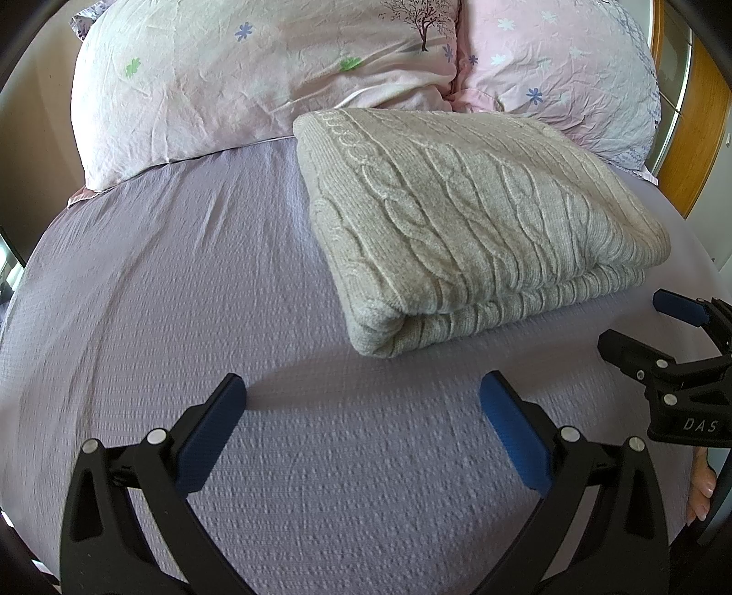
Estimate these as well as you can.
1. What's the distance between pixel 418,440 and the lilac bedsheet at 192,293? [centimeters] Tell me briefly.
My estimate is 14.5cm.
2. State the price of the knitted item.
I can't tell its price from the photo.
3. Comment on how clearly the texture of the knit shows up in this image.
The knit is in focus, and its cable pattern shows clearly.
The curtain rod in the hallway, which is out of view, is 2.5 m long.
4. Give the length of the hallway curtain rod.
2.5 m
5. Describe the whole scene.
A folded beige cable-knit item lies on a bed covered with a purplish-grey sheet, with floral-patterned pillows behind it. Black gripper jaws with blue pads reach in from the bottom edge, and another black gripper and part of a hand are visible at the right.
